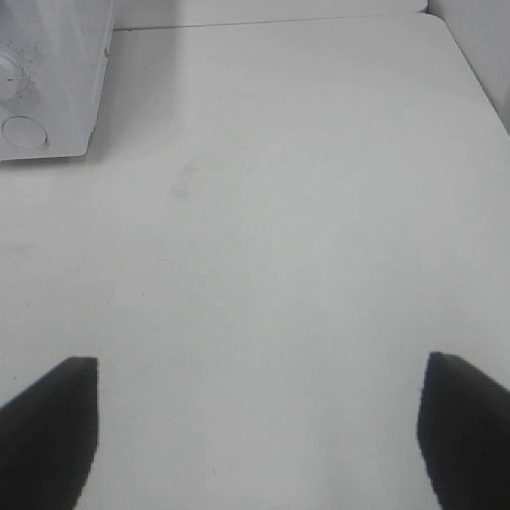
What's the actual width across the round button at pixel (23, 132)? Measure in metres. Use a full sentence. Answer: The estimated width of the round button at pixel (23, 132) is 0.035 metres.
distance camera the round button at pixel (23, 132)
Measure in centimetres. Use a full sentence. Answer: Measured from the camera, the round button at pixel (23, 132) is 48.5 centimetres away.
